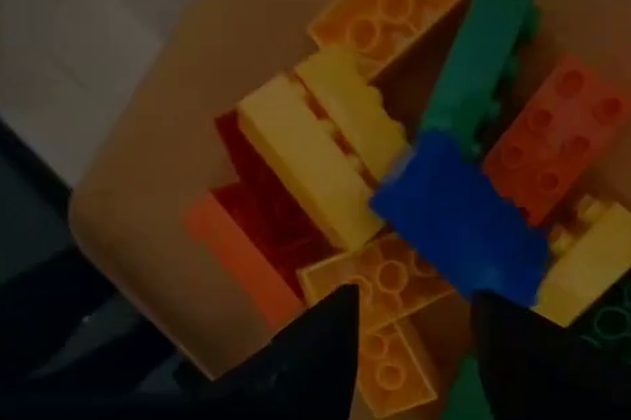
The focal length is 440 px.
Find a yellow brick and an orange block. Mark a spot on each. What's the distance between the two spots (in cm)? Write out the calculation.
Yellow brick: pixel (290, 140), depth ≈ 15.6 cm
Orange block: pixel (558, 136), depth ≈ 15.7 cm
Gap across the image ≈ 9.5 cm
Depth gap = 15.7 - 15.6 = 0.1 cm
Straight-line distance = √(gap across the image² + depth gap²) = √(9.5² + 0.1²) = 9.5 cm
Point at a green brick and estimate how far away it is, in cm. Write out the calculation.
Pixel: (501, 21)
Edges: (450, 53), (512, 79)
Span in pixels = √((512 - 450)² + (79 - 53)²) = 67 px
True span ≈ 2.5 cm
Depth = focal length × true span / span in pixels = 440 × 2.5 / 67 = 16.4 cm
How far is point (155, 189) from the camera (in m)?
0.235
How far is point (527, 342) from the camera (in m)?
0.076
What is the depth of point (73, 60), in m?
0.231
